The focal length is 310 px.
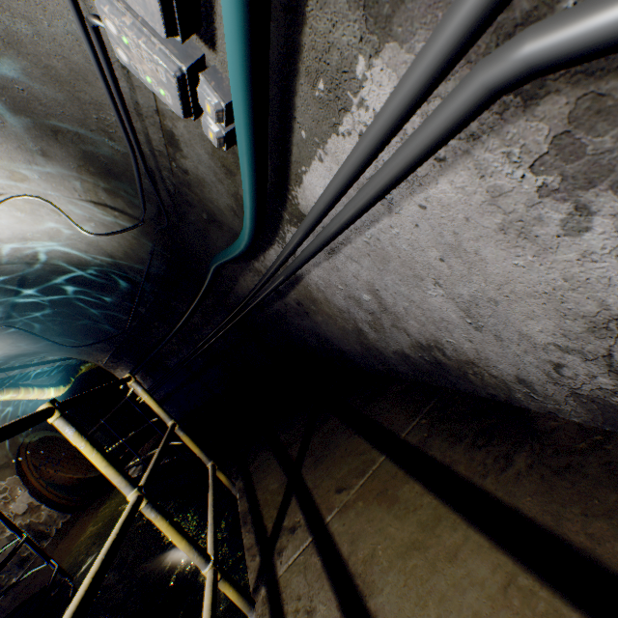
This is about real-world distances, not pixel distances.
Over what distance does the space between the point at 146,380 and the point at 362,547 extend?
6728 millimetres

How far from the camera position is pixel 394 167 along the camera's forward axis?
769 mm

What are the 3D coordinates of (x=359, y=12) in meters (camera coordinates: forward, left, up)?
(0.67, -0.11, 0.64)

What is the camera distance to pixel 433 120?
2.04 ft

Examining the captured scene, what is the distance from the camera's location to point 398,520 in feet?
4.04

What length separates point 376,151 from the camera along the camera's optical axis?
794 mm

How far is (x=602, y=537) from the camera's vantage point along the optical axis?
0.79m

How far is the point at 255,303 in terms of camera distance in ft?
9.68

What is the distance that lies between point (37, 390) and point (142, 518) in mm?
4913

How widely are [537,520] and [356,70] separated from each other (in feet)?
4.42

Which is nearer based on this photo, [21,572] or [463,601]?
[463,601]

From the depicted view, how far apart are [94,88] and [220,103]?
132 cm

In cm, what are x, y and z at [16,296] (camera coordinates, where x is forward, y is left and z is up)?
(504, 476, 20)

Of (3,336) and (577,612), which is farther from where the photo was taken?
(3,336)

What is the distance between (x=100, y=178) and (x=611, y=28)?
3603 millimetres

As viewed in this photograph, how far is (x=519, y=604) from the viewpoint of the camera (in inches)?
31.1

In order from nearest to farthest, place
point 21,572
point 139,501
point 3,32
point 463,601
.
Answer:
point 463,601 < point 139,501 < point 3,32 < point 21,572

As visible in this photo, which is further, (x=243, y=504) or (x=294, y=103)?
(x=243, y=504)

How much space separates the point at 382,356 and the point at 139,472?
6233 mm

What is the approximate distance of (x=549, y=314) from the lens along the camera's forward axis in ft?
2.78

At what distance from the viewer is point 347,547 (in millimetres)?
1298

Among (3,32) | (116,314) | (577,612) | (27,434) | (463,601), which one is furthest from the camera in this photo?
(27,434)

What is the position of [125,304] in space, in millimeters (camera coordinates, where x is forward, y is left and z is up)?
(5559, 3309, 78)
